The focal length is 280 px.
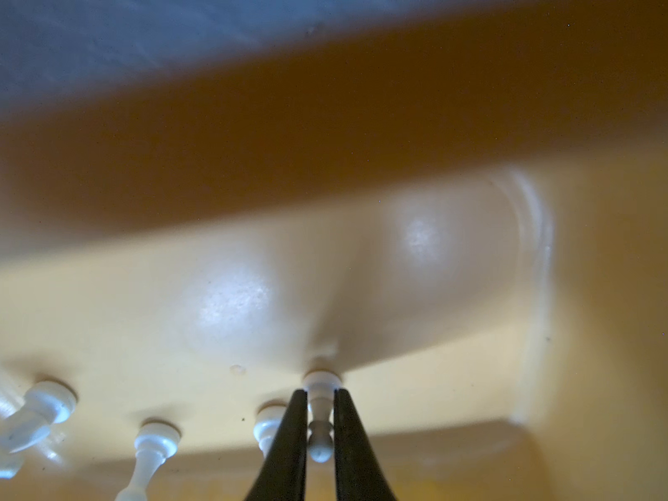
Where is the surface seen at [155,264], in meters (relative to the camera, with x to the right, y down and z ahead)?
(-0.056, 0.004, 0.085)

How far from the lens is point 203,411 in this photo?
0.384 feet

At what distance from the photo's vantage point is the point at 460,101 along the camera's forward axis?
0.069 m

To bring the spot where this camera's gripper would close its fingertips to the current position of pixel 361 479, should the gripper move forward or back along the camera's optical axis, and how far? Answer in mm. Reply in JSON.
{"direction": "back", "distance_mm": 35}

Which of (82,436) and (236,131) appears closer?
(236,131)

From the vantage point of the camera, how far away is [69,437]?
12.6cm

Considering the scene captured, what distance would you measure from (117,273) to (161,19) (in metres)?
0.068

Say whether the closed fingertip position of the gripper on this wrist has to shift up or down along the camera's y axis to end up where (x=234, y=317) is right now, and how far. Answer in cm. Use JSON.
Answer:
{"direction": "up", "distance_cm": 2.7}

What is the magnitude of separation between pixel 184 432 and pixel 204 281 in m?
0.080

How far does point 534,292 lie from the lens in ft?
0.293

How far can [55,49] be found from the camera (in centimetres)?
6.2

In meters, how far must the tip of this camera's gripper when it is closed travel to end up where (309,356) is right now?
0.014

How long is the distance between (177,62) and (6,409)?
15.5 cm

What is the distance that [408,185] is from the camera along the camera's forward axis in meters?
0.077

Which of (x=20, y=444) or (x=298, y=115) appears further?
(x=20, y=444)

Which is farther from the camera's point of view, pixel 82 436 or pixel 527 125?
pixel 82 436

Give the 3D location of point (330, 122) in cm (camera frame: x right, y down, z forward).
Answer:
(-0.1, -3.0, 7.1)

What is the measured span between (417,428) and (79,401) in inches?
5.62

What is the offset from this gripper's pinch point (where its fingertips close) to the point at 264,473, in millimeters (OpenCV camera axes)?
(-10, -2, -33)

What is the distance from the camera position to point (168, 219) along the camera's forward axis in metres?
0.081

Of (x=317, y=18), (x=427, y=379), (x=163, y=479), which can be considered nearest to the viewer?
(x=317, y=18)

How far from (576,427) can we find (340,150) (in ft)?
0.376

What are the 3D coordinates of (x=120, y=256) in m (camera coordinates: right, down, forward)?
(-0.066, 0.002, 0.084)

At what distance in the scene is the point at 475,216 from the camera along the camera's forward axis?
79 millimetres

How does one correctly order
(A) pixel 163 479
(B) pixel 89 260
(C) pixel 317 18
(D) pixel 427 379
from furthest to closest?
(A) pixel 163 479
(D) pixel 427 379
(B) pixel 89 260
(C) pixel 317 18

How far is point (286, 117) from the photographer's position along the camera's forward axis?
0.229 ft
